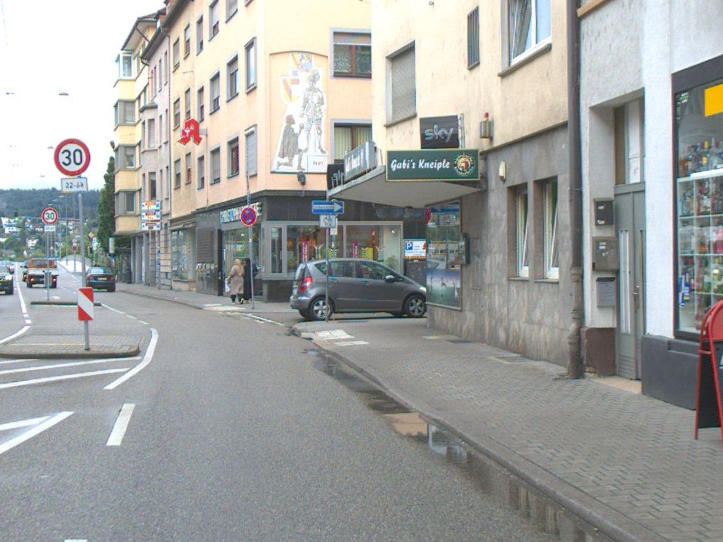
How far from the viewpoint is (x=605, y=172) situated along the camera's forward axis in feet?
45.7

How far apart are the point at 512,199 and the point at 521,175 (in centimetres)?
69

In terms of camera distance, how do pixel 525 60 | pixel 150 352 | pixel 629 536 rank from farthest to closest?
pixel 150 352, pixel 525 60, pixel 629 536

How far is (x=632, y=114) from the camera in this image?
44.1 feet

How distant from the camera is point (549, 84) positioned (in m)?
15.5

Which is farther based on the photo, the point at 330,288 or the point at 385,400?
the point at 330,288

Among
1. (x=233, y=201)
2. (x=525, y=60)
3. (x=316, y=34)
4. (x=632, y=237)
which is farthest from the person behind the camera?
(x=233, y=201)

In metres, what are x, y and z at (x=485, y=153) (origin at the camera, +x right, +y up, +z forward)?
(2.09, 1.90, 19.05)

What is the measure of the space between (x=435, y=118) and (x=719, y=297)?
11.4 meters

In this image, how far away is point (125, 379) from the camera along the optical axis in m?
14.5

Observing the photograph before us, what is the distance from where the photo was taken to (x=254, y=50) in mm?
40764

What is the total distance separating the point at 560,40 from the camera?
1512 cm

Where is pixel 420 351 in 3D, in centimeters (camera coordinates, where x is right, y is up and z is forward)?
(96, -125, 1820)

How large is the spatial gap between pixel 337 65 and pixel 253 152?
4362mm

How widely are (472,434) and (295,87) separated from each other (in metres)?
30.9

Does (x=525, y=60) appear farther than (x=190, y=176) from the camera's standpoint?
No

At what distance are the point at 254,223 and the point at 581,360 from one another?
23948mm

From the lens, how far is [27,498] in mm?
7265

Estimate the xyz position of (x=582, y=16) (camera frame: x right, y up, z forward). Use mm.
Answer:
(2744, 3016, 14045)

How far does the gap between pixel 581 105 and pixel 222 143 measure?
3526 cm

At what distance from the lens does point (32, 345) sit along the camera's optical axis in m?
20.1

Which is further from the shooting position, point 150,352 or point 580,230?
point 150,352

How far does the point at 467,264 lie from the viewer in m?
20.2
